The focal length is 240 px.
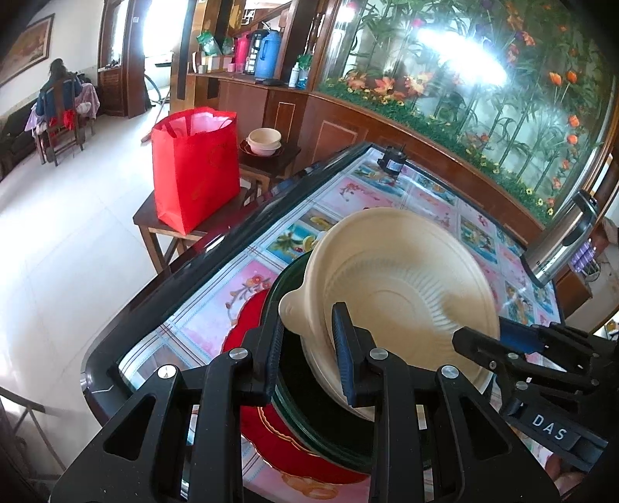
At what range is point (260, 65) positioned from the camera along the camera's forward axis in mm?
1182

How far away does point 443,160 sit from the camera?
106.5 cm

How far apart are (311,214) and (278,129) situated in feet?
4.029

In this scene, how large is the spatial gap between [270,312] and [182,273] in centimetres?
19.1

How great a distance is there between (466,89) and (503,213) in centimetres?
72.8

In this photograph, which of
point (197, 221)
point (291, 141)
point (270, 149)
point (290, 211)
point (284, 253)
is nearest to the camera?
point (284, 253)

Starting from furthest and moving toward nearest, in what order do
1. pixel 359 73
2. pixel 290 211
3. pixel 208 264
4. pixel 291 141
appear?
pixel 291 141 → pixel 359 73 → pixel 290 211 → pixel 208 264

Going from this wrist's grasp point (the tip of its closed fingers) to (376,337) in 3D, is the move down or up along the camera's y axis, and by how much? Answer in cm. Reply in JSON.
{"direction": "down", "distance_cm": 2.2}

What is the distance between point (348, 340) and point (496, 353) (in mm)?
94

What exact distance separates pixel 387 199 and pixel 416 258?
324 millimetres

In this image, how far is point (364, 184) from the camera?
19.02 inches

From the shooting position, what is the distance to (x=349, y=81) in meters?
1.100

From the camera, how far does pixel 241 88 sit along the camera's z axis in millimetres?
1183

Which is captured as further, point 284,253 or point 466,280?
point 284,253

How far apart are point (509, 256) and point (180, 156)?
33.89 inches

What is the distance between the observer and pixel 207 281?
0.254m

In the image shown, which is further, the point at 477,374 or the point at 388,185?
the point at 388,185

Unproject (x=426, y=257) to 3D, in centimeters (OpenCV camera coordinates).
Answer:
(9.2, 0.4, 16.8)

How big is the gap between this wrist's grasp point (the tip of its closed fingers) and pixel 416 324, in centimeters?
8.9

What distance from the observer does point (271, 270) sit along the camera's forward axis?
28.6 cm

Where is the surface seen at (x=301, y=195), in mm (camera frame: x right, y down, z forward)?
(-9, -99, 400)

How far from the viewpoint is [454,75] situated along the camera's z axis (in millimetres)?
808

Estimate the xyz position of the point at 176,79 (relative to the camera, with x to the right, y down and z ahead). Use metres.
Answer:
(-1.117, -1.484, 1.411)

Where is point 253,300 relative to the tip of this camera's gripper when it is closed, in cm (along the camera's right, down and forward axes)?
(-4.7, 0.7, 7.4)

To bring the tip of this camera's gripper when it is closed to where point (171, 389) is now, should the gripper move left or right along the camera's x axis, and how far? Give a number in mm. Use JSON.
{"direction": "left", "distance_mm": 42}

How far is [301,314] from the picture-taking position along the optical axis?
10.6cm

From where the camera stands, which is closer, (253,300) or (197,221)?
(253,300)
